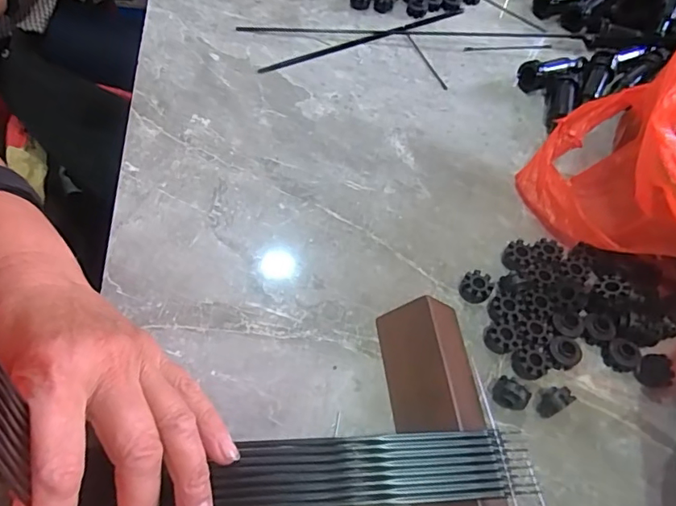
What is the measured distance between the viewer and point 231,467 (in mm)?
243

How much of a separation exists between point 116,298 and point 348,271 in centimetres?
14.5

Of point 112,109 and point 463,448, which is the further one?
point 112,109

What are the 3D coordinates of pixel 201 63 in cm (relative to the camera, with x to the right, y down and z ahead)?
(-11.6, -15.9, 42.3)

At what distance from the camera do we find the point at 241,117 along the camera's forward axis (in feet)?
1.291

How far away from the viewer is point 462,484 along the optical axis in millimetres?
241

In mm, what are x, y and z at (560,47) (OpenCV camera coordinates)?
(202, -188, 479)

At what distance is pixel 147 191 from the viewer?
344mm

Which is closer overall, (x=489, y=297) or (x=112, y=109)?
(x=489, y=297)

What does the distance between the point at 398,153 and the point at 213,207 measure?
0.146m

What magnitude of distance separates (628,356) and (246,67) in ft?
1.149

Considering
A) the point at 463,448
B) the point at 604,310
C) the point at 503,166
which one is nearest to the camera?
the point at 463,448

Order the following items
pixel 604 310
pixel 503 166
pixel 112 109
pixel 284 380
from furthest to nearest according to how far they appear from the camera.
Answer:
pixel 112 109 > pixel 503 166 > pixel 604 310 > pixel 284 380

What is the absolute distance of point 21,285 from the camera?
0.803 ft

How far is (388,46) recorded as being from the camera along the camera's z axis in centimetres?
46.0

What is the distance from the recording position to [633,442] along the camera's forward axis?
0.961 feet

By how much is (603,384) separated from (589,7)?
36.7 centimetres

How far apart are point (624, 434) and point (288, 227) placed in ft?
0.768

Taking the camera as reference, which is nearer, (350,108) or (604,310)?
(604,310)

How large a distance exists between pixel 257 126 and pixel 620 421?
310 millimetres

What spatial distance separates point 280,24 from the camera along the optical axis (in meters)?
0.455

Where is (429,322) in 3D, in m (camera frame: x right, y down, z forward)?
(0.052, 0.039, 0.292)

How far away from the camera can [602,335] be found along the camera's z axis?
31.8 cm
